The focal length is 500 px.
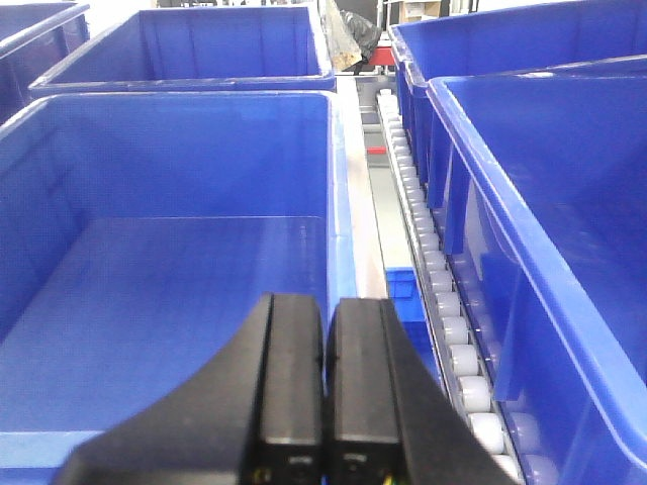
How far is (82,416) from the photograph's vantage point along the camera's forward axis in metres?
0.394

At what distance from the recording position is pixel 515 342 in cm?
35.9

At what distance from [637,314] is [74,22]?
3.391 feet

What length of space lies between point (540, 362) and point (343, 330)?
0.266 metres

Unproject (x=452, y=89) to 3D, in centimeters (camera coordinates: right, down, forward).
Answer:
(16.2, -15.1, 57.6)

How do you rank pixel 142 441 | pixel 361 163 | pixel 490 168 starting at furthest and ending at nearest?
pixel 361 163
pixel 490 168
pixel 142 441

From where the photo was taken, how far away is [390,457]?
0.074 meters

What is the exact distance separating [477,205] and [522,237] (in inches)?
5.27

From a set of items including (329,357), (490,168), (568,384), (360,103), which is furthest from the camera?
(360,103)

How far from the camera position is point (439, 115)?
0.514 meters

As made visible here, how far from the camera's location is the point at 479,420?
1.329 ft

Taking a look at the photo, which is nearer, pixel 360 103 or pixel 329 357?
pixel 329 357

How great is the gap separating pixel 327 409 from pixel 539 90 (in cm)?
58.1

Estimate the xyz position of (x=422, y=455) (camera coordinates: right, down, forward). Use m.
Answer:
(0.015, 0.032, 0.069)

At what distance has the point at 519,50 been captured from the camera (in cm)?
90.5

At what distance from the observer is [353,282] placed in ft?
0.921

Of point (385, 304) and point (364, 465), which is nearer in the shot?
point (364, 465)

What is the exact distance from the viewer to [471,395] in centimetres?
42.7

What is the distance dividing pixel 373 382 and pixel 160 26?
103.5cm

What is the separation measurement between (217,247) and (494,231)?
1.034 ft

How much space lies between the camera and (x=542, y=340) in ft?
1.013

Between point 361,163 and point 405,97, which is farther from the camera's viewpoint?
point 405,97

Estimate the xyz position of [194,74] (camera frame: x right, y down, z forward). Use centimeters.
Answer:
(-23.8, -30.0, 102.5)
